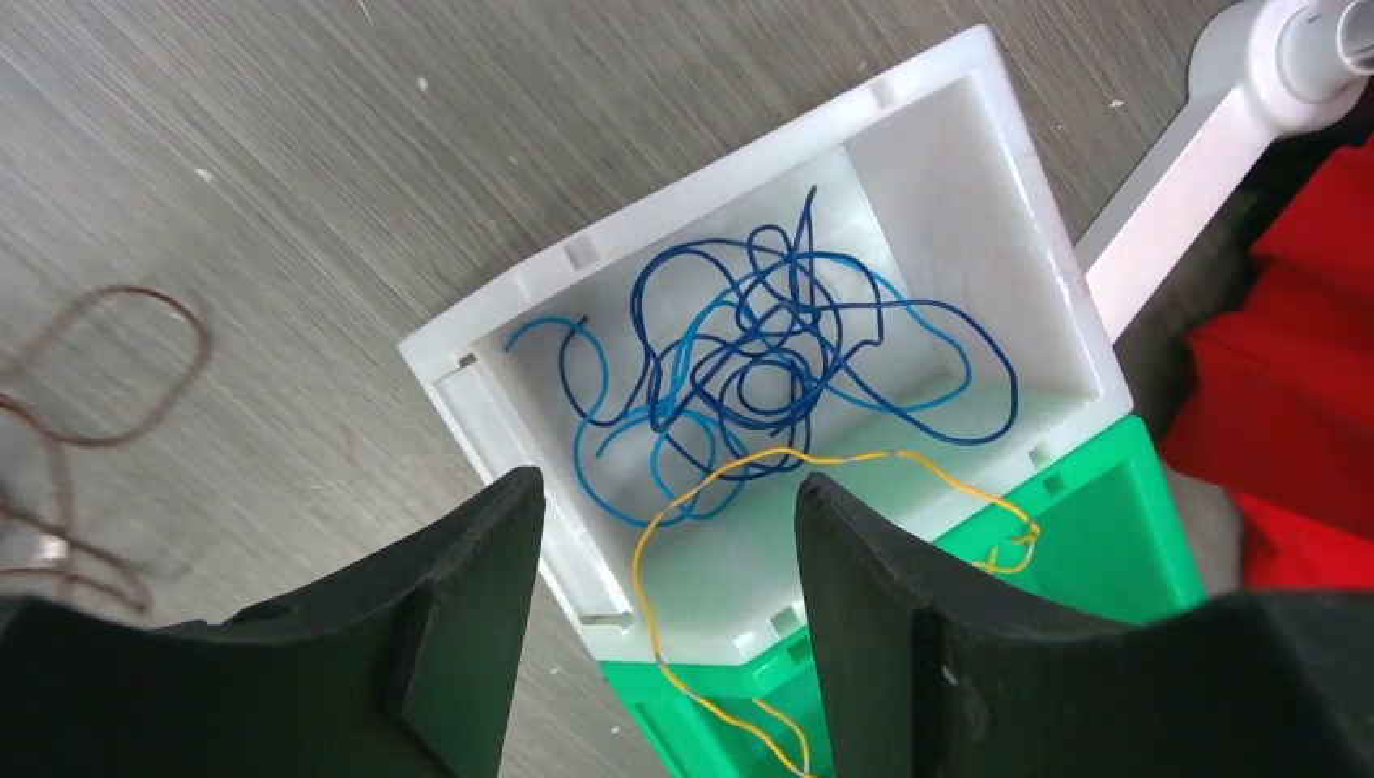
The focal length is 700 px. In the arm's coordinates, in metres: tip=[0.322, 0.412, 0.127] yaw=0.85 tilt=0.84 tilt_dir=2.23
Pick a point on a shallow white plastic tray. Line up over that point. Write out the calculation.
Shallow white plastic tray: at (913, 149)
Going straight down, the gripper lands at: (608, 432)
Offset right in the image: about 0.091 m
Offset up in the image: about 0.090 m
Image right, in the arm's axes = (cos(yaw), sin(yaw)) = (cos(0.85), sin(0.85)) = (0.660, 0.751)
Image up, in the arm's axes = (-sin(yaw), cos(yaw)) = (-0.751, 0.660)
Move = offset right * image right + offset up * image up = 0.091 * (0.660, 0.751) + 0.090 * (-0.751, 0.660) = (-0.008, 0.128) m
Target = tip + move = (0.322, 0.412) + (-0.008, 0.128) = (0.314, 0.540) m
Distance to move = sqrt((-0.008)^2 + 0.128^2) = 0.128 m
Lined up before the move (within 0.02 m)? 0.128 >= 0.02, so no
